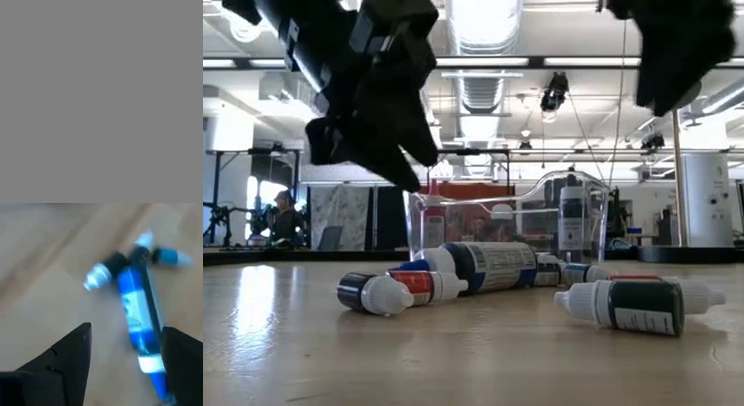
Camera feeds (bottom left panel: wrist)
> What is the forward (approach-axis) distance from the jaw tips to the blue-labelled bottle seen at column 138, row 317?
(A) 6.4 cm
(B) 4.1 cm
A
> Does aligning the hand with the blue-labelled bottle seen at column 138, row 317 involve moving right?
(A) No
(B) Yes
B
